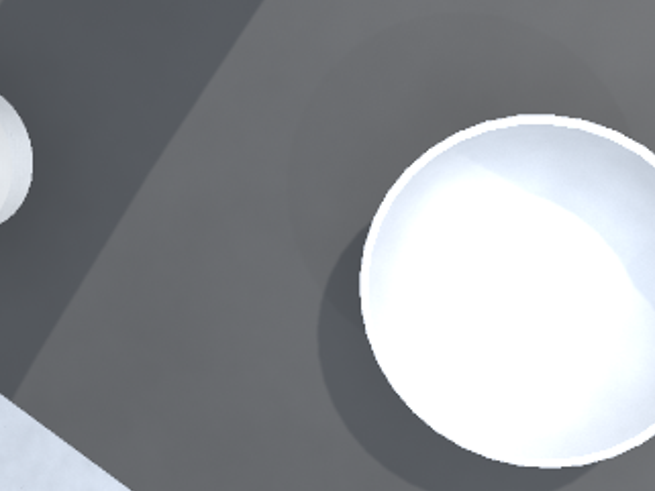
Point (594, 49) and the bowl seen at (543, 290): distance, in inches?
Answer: 3.5 in.
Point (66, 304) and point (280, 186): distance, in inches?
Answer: 4.4 in.
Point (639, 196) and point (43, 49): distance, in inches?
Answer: 9.5 in.
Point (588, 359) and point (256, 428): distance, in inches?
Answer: 5.5 in.
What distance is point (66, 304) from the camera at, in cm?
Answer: 42.9 cm.
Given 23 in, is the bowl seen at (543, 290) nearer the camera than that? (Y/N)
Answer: Y.
